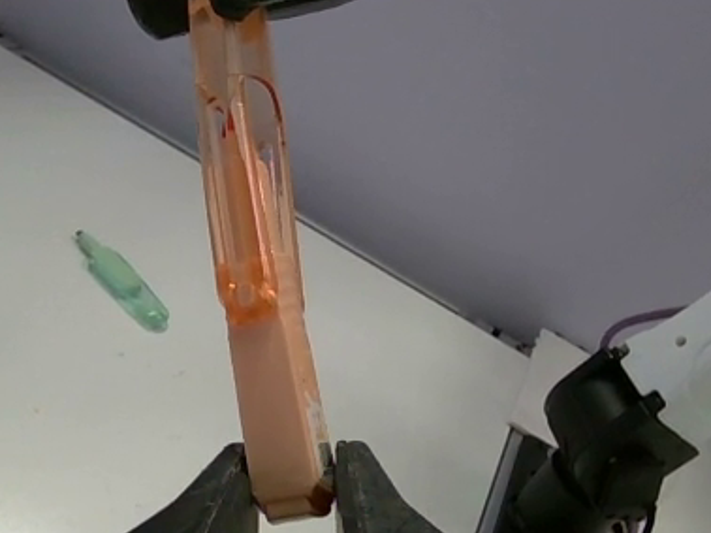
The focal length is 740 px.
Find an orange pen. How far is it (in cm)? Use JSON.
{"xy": [241, 138], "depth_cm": 14.1}
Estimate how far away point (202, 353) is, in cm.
55.6
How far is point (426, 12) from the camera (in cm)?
68.3
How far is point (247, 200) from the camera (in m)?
0.14
